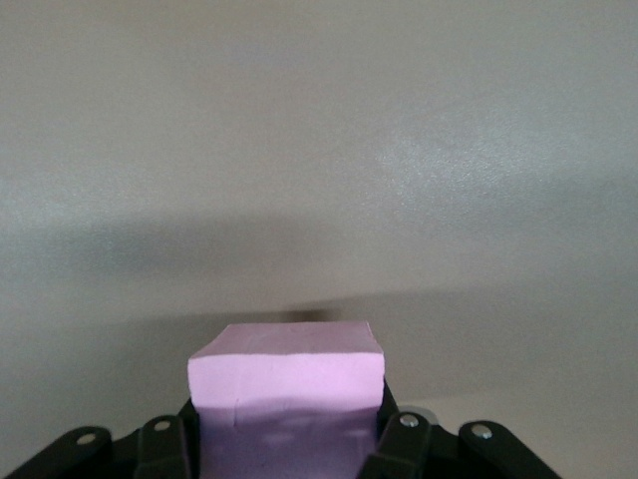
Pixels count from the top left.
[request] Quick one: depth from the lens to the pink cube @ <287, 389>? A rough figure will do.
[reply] around 5 inches
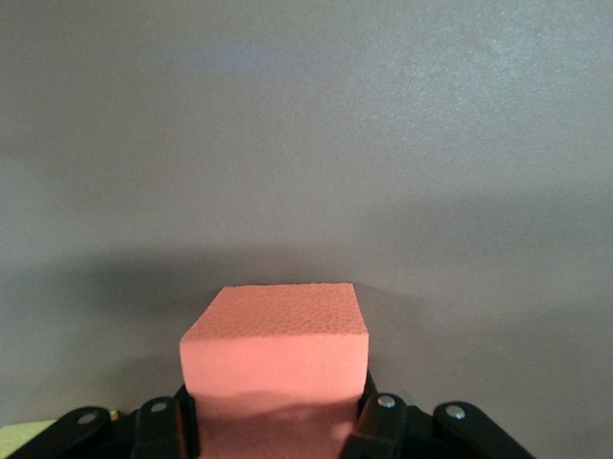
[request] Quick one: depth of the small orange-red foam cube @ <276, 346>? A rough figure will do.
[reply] around 5 inches
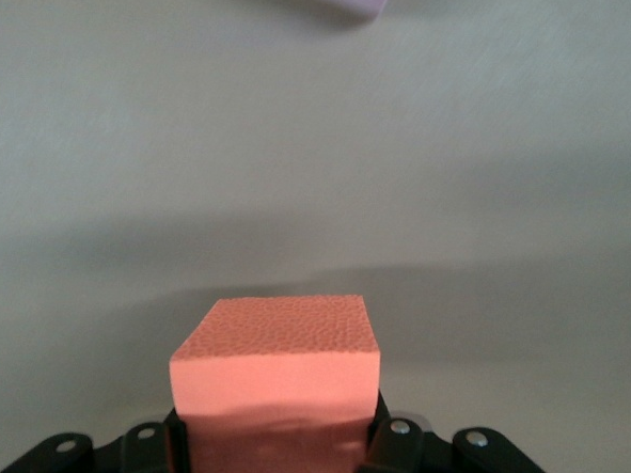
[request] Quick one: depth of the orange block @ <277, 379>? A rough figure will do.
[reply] around 5 inches
